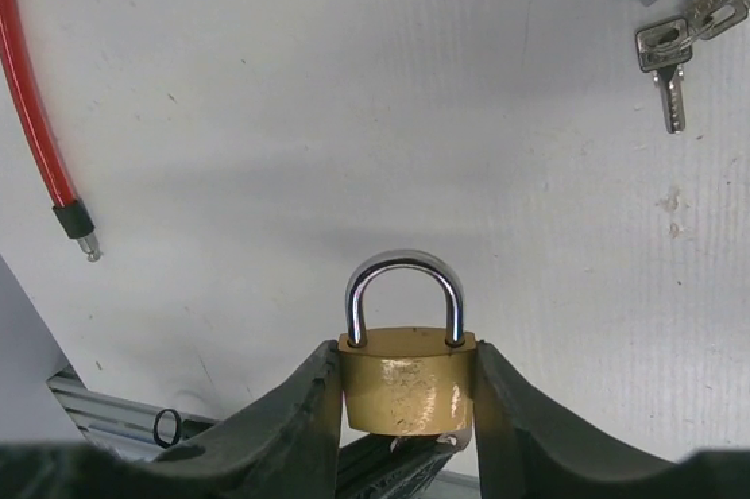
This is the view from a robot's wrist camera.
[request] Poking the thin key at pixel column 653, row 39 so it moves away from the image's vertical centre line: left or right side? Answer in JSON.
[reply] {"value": "left"}
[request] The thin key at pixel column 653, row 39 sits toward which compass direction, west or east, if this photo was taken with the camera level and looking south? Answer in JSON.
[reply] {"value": "west"}
